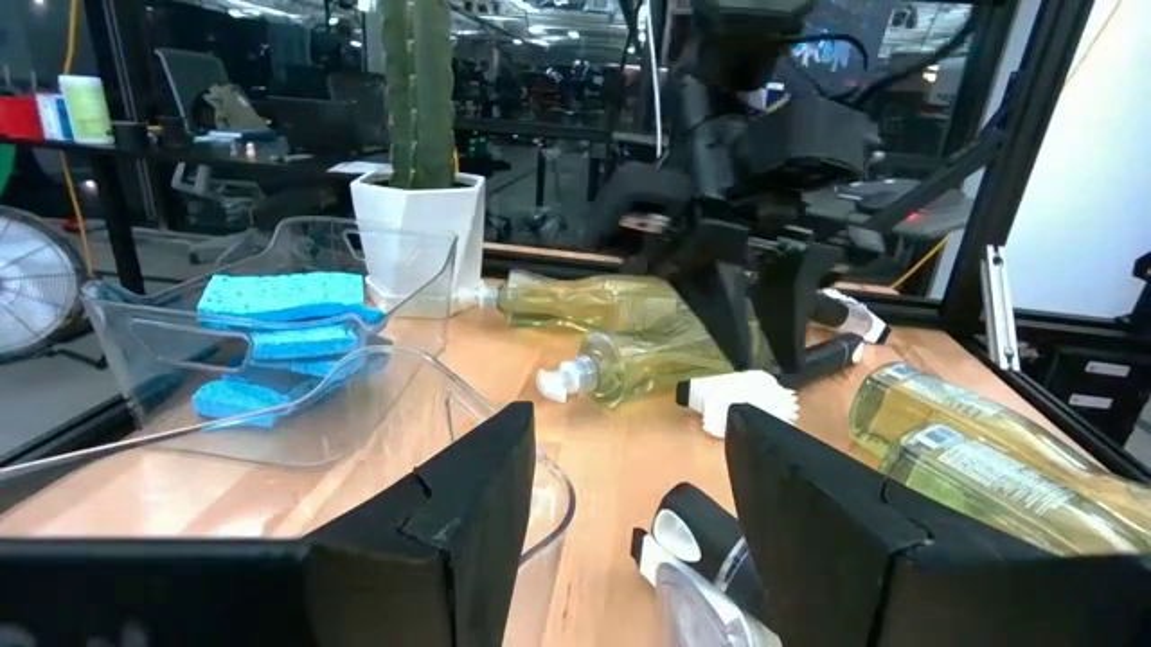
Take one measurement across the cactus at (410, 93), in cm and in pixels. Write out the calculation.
Real size ≈ 6.4 cm
Edges: (385, 94), (449, 93)
Size in the image = √((449 − 385)² + (94 − 93)²) = 64 px
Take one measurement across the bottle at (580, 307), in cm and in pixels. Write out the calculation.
Real size ≈ 5.3 cm
Edges: (580, 330), (582, 280)
Size in the image = √((582 − 580)² + (330 − 280)²) = 50 px
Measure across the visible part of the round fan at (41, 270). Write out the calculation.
Real size ≈ 40.1 cm
Edges: (41, 221), (41, 351)
Size in the image = 351 − 221 = 130 px
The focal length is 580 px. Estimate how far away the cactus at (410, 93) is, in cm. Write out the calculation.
Depth = focal length × real size ÷ size in the image = 580 × 6.4 ÷ 64 = 58.0 cm
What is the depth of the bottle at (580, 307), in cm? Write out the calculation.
Depth = focal length × real size ÷ size in the image = 580 × 5.3 ÷ 50 = 61.5 cm
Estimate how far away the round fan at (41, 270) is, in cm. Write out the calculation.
Depth = focal length × real size ÷ size in the image = 580 × 40.1 ÷ 130 = 178.9 cm
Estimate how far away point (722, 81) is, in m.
0.35
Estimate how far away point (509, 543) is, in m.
0.09
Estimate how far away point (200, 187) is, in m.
2.75
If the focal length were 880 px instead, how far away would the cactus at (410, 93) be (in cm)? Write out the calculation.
Depth = focal length × real size ÷ size in the image = 880 × 6.4 ÷ 64 = 88.0 cm
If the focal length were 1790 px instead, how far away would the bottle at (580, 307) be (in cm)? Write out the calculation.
Depth = focal length × real size ÷ size in the image = 1790 × 5.3 ÷ 50 = 189.7 cm
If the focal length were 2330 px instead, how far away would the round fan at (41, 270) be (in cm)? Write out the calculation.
Depth = focal length × real size ÷ size in the image = 2330 × 40.1 ÷ 130 = 718.7 cm
